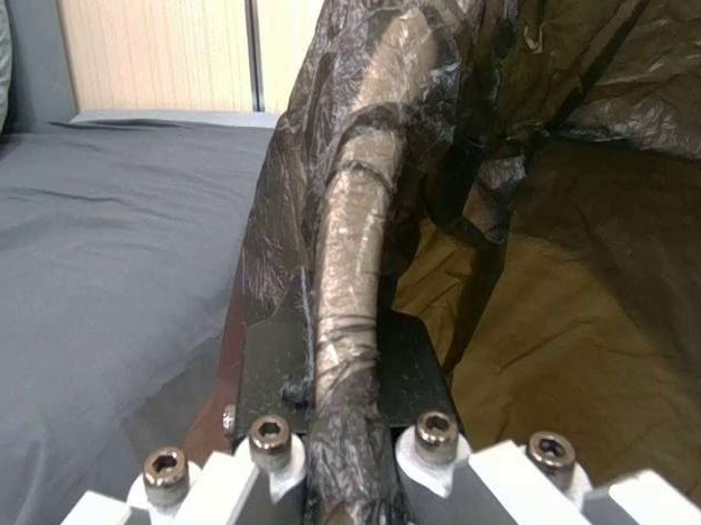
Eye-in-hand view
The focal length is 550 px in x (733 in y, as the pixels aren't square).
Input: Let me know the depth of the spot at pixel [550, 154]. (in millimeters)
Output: 190 mm
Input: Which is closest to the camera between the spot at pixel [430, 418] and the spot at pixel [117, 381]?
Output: The spot at pixel [430, 418]
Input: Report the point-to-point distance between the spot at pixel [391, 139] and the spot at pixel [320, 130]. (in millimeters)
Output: 20 mm
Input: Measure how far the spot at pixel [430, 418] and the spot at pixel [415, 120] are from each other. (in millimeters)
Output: 46 mm
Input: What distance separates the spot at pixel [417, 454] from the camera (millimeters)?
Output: 100 mm
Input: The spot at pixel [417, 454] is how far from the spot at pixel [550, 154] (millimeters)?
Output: 117 mm
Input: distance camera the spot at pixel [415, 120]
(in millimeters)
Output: 118 mm
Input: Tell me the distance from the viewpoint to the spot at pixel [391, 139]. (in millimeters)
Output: 115 mm
